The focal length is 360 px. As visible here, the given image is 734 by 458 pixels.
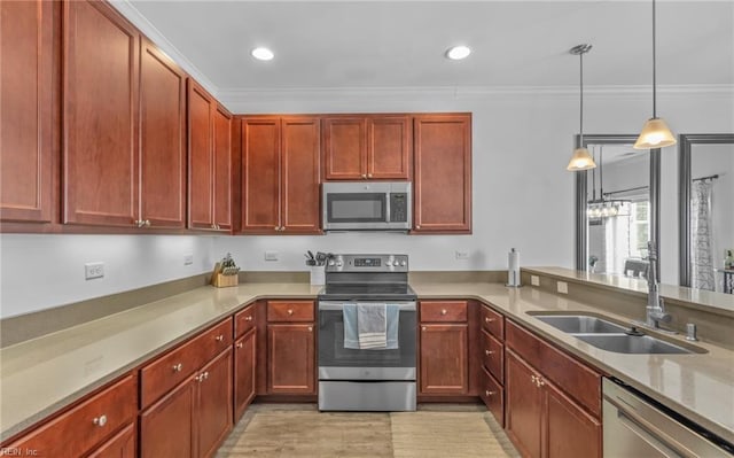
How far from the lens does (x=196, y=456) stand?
1812 mm

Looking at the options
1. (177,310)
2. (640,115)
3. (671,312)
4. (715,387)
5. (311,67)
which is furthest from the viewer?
(640,115)

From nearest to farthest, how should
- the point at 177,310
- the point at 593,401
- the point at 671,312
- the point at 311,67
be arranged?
the point at 593,401 → the point at 671,312 → the point at 177,310 → the point at 311,67

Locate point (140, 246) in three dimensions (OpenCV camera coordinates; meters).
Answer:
(-1.50, 0.11, 2.36)

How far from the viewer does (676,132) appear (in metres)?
3.37

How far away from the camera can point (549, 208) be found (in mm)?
3393

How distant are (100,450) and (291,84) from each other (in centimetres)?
284

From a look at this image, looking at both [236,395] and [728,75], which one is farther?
[728,75]

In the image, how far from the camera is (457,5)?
2088 millimetres

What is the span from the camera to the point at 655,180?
3.34 meters

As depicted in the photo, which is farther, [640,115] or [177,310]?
[640,115]

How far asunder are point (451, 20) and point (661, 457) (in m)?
2.32

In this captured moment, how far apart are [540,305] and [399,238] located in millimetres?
1381

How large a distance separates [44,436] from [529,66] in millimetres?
3447

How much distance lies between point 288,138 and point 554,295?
2.54m

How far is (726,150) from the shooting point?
11.0 feet

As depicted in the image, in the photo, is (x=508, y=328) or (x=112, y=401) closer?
(x=112, y=401)

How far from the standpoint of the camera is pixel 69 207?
4.41ft

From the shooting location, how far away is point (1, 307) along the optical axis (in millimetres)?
1457

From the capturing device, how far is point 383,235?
3.40 metres

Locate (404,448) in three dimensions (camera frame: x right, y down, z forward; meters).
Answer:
(0.24, 1.40, 2.29)

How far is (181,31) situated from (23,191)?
5.45ft

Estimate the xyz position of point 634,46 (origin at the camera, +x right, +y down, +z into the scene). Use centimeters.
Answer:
(192, -131, 256)
